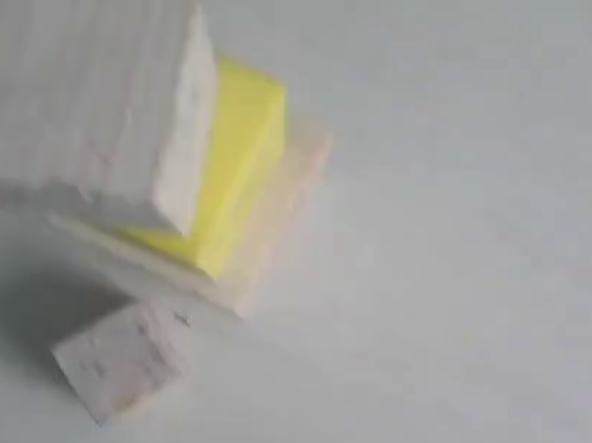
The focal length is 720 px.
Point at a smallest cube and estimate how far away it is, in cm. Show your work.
Position in the image: (120, 362)
Opposite edges: (73, 387), (167, 334)
Span in the image = √((167 - 73)² + (387 - 334)²) = 108 px
Real span ≈ 4.3 cm
Depth = focal length × real span / span in the image = 720 × 4.3 / 108 = 28.7 cm
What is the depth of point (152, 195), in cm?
15.9
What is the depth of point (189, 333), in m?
0.339
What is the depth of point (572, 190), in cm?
35.7
